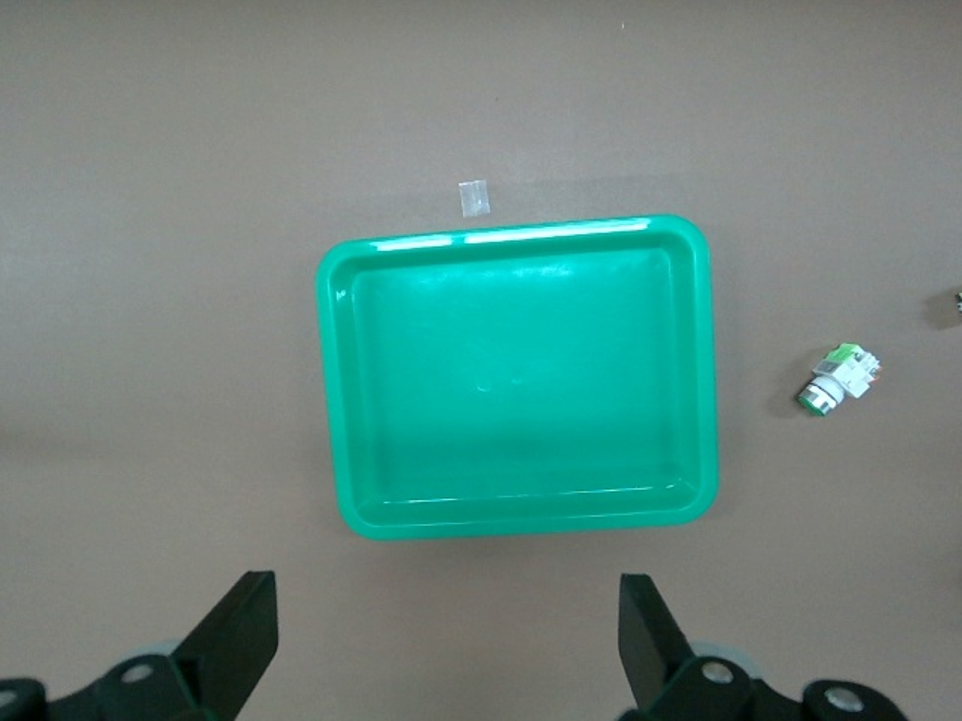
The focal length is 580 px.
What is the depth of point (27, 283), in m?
0.538
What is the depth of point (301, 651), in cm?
56.4
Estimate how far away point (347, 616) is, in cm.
55.8
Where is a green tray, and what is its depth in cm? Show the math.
Position in the image: (517, 374)
Edges: (326, 393), (714, 367)
Apparent size = √((714 − 326)² + (393 − 367)²) = 389 px
Real size ≈ 33.0 cm
Depth = focal length × real size / apparent size = 580 × 33.0 / 389 = 49.2 cm
